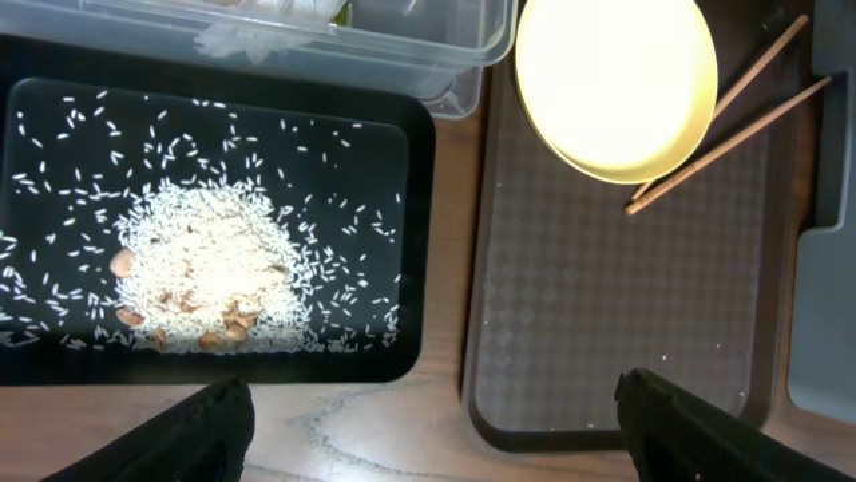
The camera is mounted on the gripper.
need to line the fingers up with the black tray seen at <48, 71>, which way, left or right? left
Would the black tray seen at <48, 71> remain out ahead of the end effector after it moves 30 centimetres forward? Nope
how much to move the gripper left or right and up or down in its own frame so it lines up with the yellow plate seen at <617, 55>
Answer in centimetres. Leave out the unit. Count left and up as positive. (-15.6, 5.3)
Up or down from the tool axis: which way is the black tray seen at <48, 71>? up
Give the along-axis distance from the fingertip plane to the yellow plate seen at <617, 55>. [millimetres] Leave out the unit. 324
